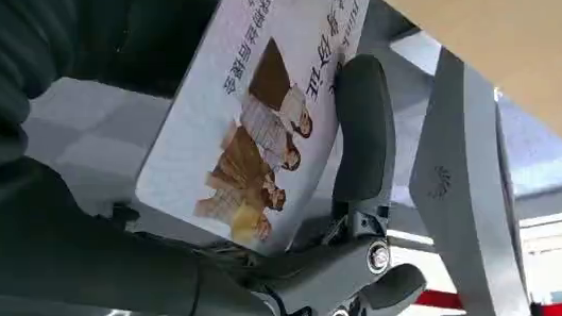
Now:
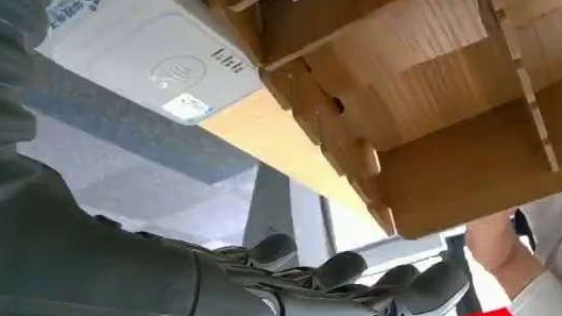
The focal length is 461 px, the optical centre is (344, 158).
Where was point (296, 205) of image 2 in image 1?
[471, 143]
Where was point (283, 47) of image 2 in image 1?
out of view
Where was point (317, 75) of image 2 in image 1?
out of view
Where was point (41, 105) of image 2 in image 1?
hidden
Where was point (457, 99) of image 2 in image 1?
out of view
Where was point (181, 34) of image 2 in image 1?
out of view
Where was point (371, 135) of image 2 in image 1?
out of view
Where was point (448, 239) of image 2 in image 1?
out of view
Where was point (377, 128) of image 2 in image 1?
out of view
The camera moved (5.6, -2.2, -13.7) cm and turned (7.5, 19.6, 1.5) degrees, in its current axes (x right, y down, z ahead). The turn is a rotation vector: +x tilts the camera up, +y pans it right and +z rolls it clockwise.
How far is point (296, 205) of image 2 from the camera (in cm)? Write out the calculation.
In image 1: (471, 143)
Lens distortion: small
Without the rotation = (471, 143) rotated by (-7.5, -19.6, -1.5) degrees = (311, 202)
Shift in x = 311 - 296 = 15 px
Pixels from centre = 311 - 344 = -33 px
Depth = (focal length * move right - pixels from centre * move ahead) / shift = (461 * 5.6 - (-33) * (-13.7)) / 15 = (2581.6 - 452.1) / 15 = 2129.5 / 15 = 142.0 cm
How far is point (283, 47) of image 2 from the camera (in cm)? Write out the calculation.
In image 1: out of view, so can't triangulate
Depth by eye: about 19.9 cm
